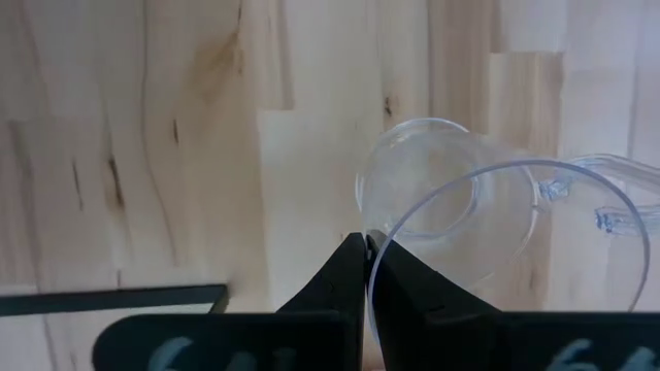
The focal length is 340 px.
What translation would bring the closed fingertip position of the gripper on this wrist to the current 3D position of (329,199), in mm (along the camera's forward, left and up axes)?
(77, 12, 13)

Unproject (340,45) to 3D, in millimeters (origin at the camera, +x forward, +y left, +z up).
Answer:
(173, -4, 75)

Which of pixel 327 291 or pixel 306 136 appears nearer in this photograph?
pixel 327 291

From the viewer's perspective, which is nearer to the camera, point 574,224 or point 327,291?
point 327,291

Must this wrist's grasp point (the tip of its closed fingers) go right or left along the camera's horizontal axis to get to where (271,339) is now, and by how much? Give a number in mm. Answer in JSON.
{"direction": "left", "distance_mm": 17}

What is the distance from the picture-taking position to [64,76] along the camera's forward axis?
165mm

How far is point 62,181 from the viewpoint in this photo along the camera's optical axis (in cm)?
17.3

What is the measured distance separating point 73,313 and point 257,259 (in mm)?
108

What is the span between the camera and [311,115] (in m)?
0.178

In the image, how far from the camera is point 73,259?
0.593 feet

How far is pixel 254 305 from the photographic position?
19.4 cm

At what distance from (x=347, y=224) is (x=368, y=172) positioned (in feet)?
0.104

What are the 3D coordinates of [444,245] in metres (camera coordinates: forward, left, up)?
(0.191, -0.064, -0.033)

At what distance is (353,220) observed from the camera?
19.0cm

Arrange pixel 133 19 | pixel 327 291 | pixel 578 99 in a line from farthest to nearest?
1. pixel 578 99
2. pixel 133 19
3. pixel 327 291

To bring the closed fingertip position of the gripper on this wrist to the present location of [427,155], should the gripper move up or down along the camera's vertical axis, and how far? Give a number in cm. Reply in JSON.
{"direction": "up", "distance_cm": 3.8}

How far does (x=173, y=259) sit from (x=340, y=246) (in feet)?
0.433

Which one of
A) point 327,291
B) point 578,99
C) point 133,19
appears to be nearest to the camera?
point 327,291

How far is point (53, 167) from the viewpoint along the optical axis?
0.171 meters

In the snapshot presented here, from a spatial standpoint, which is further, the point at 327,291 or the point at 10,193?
the point at 10,193

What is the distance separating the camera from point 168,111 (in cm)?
17.2

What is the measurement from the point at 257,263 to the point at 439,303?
0.475 feet

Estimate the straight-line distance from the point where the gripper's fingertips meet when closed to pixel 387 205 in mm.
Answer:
76

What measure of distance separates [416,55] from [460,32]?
0.088ft

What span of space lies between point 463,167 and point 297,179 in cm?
9.2

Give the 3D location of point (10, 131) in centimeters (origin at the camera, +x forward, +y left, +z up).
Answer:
(16.7, 16.3, 2.9)

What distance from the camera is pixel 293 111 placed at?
0.581ft
